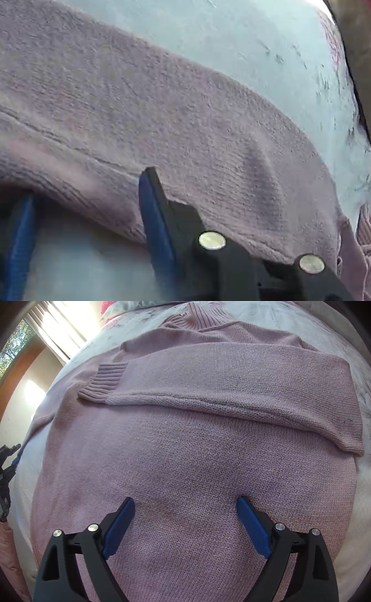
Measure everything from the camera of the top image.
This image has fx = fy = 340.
* **real distance the outstretched sleeve at (0, 87) to point (349, 239):** 49.5 centimetres
* **range to the grey cushion at (359, 42):** 61.9 centimetres
* **less depth (point (236, 209) vs the outstretched sleeve at (0, 87)):** the outstretched sleeve at (0, 87)
* **point (66, 273) z-depth:** 12.0 centimetres
* **point (349, 239) depth estimate:** 45.5 centimetres
* **distance from point (112, 156) to the grey cushion at (359, 42):** 65.7 centimetres
